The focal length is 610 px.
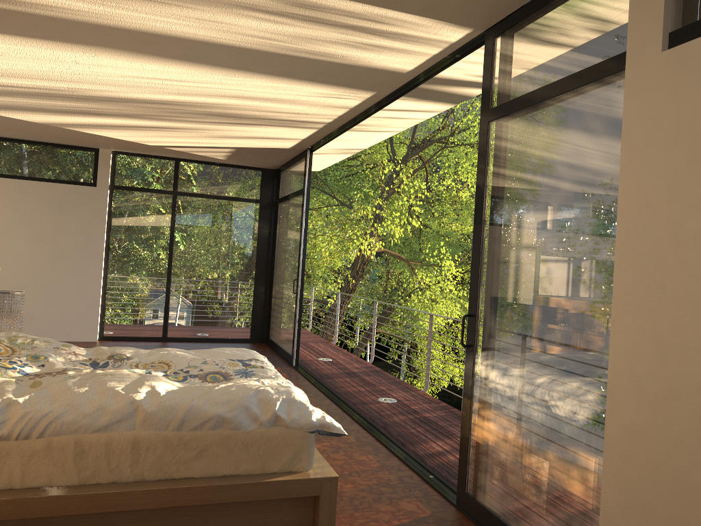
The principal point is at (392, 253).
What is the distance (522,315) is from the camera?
8.81ft

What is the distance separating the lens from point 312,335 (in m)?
9.76

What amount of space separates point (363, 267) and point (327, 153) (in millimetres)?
5232

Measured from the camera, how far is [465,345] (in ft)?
10.1

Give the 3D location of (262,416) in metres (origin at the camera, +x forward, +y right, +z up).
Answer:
(2.70, -0.58, -0.72)

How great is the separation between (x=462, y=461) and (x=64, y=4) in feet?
8.96

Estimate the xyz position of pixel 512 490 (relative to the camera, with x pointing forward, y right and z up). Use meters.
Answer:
(2.67, 0.53, -1.04)

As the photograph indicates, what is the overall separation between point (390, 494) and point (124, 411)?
1.46 meters

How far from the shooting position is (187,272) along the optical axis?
8255mm

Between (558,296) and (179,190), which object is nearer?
(558,296)

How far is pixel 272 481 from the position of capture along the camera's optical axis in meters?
2.59

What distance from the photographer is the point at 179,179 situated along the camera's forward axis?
8.21m

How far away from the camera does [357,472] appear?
3536 mm

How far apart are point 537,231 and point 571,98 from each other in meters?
0.57

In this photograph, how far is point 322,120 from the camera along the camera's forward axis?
208 inches

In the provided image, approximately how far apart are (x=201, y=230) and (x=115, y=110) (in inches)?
162

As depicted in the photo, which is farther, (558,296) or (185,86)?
(185,86)

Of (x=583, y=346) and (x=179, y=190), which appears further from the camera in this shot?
(x=179, y=190)

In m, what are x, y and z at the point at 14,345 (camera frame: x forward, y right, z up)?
(3.20, -2.00, -0.48)

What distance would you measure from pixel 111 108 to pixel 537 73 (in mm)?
3041

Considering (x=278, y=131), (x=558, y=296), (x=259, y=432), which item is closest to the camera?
(x=558, y=296)

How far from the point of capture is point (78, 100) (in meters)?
3.94

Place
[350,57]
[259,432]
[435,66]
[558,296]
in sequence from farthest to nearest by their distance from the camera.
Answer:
[435,66] > [350,57] > [259,432] > [558,296]
